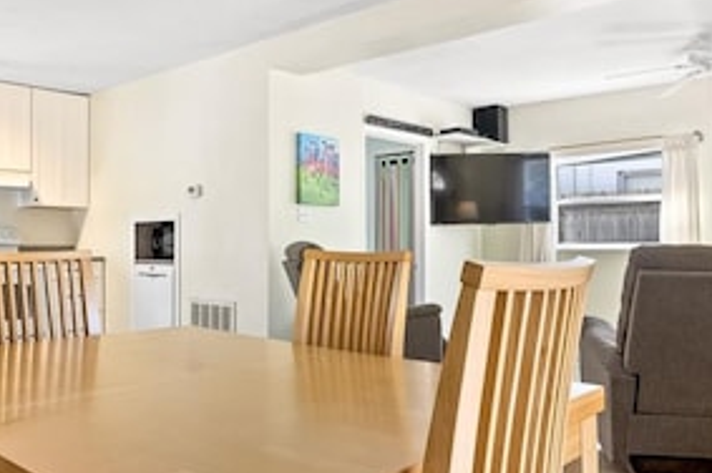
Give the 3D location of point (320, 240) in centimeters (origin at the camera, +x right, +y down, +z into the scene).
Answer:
(-25, 2, 481)

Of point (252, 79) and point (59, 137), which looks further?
point (59, 137)

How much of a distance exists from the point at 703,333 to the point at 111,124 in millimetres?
4896

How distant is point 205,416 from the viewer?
119 centimetres

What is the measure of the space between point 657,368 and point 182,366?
1.97 metres

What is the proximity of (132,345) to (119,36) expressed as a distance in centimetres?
301

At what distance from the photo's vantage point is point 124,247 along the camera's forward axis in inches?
221

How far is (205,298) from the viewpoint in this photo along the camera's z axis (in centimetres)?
490

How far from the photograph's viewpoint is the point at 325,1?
148 inches

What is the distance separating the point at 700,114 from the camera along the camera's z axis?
548 centimetres

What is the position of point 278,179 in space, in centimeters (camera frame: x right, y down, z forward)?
(-52, -39, 448)

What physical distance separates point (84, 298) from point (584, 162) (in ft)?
16.9

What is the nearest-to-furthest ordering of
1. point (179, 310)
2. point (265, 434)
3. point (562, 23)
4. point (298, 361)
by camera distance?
point (265, 434)
point (298, 361)
point (562, 23)
point (179, 310)

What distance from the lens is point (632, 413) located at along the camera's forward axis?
278cm

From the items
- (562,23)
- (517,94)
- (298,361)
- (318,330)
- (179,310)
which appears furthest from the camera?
(517,94)

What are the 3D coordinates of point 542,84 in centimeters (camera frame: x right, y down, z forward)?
(159, -131, 566)

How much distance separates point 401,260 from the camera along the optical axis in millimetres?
1959

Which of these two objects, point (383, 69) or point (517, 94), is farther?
point (517, 94)

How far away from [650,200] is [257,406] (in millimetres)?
5421

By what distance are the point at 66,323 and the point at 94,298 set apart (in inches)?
4.5

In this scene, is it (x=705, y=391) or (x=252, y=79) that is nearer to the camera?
(x=705, y=391)

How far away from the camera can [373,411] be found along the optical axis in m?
1.20

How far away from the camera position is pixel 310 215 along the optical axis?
473cm
